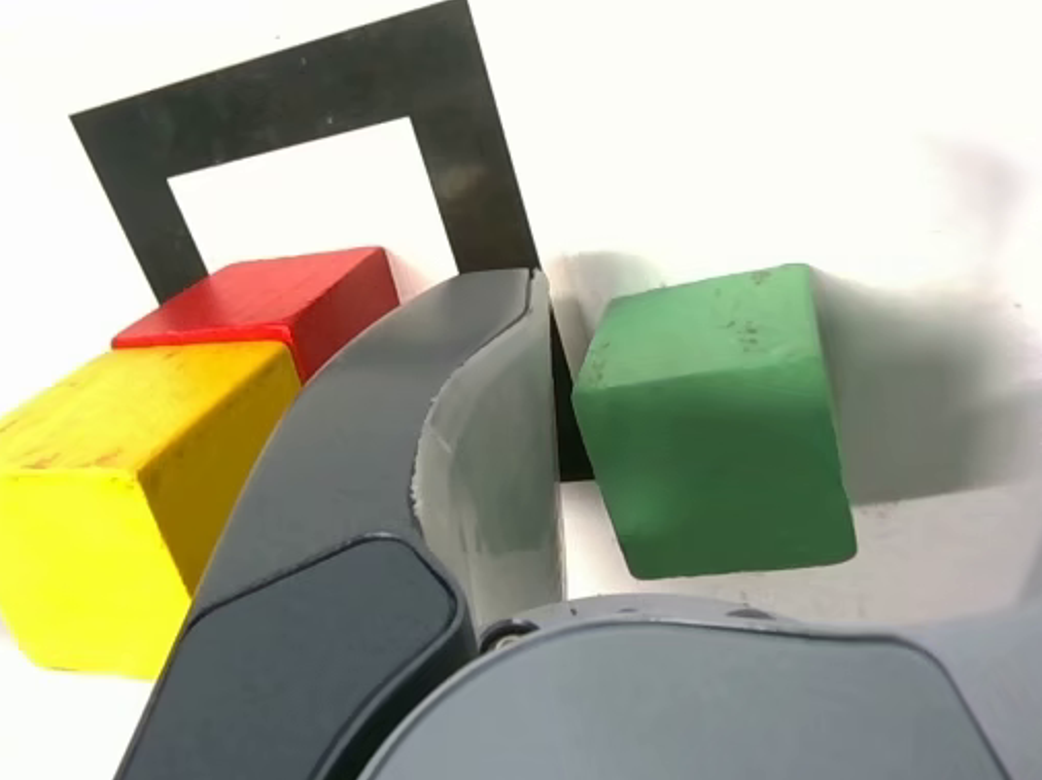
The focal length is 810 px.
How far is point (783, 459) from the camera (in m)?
0.126
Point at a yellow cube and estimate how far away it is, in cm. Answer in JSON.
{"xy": [85, 507], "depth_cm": 11.0}
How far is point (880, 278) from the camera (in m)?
0.149
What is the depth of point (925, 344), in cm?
15.3
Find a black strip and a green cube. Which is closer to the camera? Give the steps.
Black strip: pixel (414, 64), depth ≈ 15.3 cm
Green cube: pixel (703, 385), depth ≈ 12.5 cm
Depths: 12.5 < 15.3
Closer: green cube
